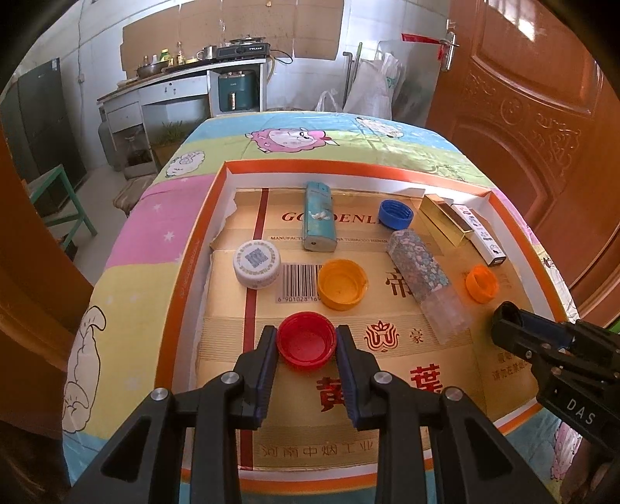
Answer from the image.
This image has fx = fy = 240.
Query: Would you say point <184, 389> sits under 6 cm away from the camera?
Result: no
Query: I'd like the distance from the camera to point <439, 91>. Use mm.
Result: The depth is 624 mm.
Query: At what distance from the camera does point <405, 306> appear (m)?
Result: It's 0.141 m away.
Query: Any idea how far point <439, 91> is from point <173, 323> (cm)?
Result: Estimated: 107.1 cm.
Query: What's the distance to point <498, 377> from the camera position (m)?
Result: 0.115 m or so.
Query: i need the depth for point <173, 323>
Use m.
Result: About 0.105 m from the camera.
